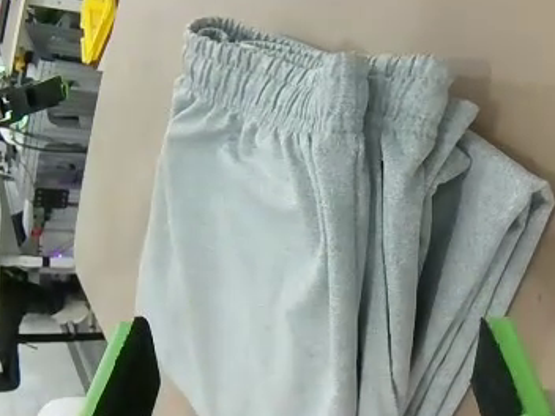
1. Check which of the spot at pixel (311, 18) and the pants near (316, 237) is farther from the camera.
spot at pixel (311, 18)
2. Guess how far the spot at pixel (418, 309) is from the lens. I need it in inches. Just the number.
10.8
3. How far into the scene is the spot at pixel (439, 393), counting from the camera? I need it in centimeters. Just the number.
27.5
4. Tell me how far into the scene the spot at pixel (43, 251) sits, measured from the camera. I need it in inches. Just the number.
114.8
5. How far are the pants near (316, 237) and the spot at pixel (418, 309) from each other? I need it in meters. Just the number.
0.063
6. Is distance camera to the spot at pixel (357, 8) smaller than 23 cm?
No
